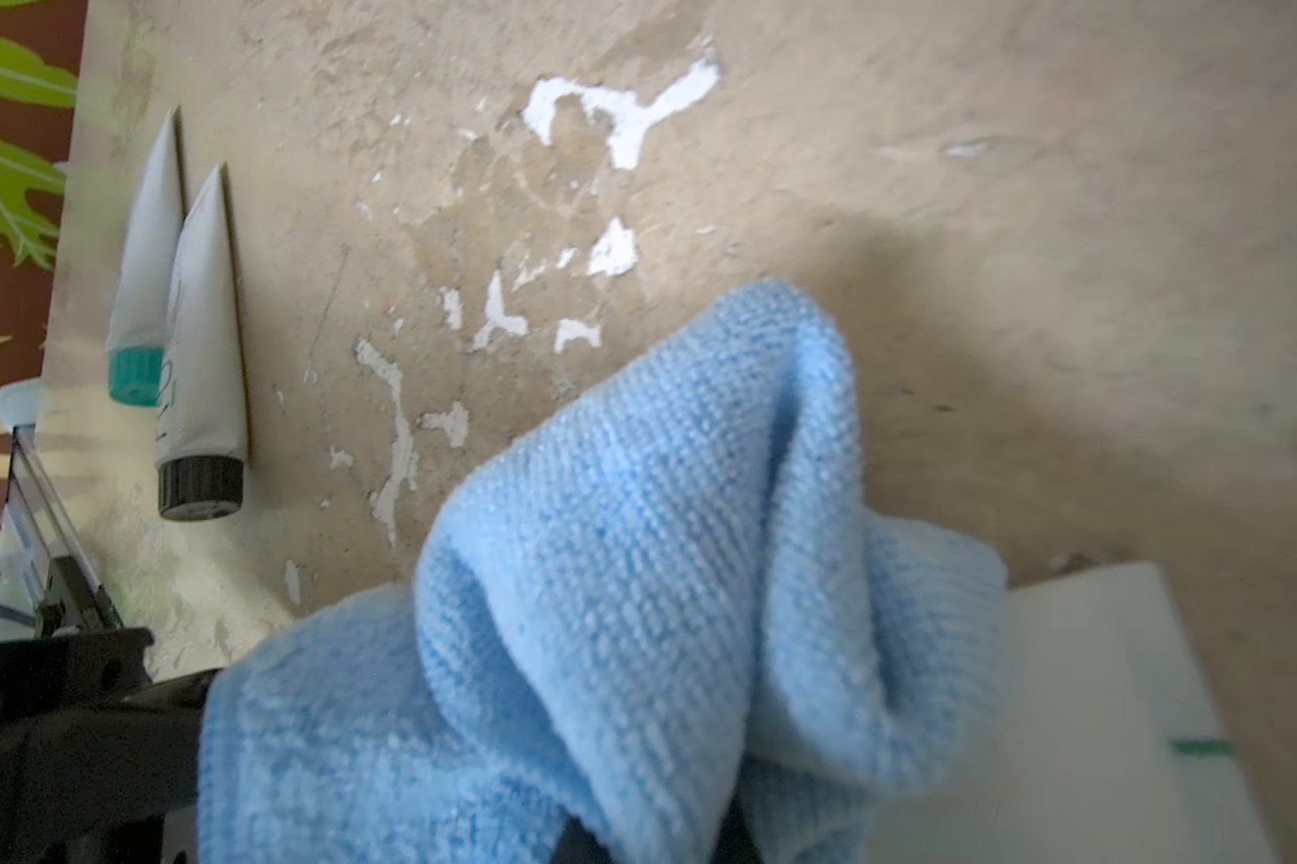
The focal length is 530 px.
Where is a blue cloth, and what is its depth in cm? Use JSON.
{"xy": [633, 589], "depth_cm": 6.6}
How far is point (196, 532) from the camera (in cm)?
27.1
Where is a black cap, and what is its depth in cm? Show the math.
Pixel: (197, 479)
Opposite edges: (200, 456), (200, 520)
Size in pixels = 520 - 456 = 64 px
Physical size: about 2.7 cm
Distance = focal length * physical size / size in pixels = 530 * 2.7 / 64 = 22.4 cm
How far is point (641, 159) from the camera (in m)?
0.132
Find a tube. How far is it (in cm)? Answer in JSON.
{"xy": [202, 388], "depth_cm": 22.7}
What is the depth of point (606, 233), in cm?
13.7
